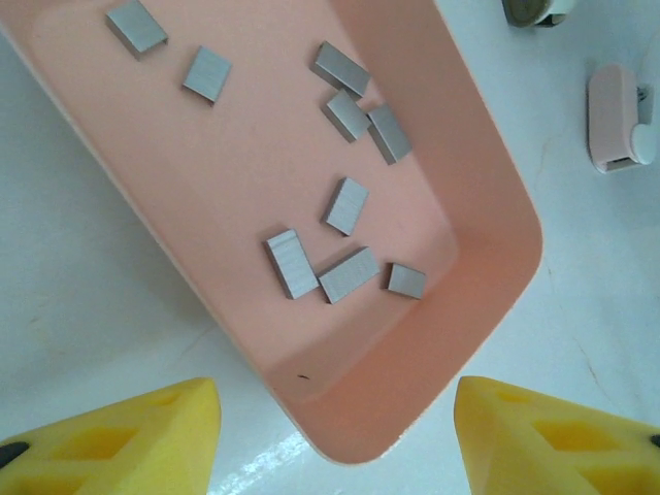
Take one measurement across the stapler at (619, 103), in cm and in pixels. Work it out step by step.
Real span ≈ 6.7 cm
Edges: (618, 64), (622, 168)
Span in pixels = sqrt((622 - 618)^2 + (168 - 64)^2) = 104 px
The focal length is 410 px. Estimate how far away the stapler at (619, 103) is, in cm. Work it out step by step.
Depth = focal length * real span / span in pixels = 410 * 6.7 / 104 = 26.4 cm
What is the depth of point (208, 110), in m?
0.152
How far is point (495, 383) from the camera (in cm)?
8.5
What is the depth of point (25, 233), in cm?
12.3
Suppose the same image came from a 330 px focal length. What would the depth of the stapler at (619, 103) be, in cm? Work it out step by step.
Depth = focal length * real span / span in pixels = 330 * 6.7 / 104 = 21.3 cm
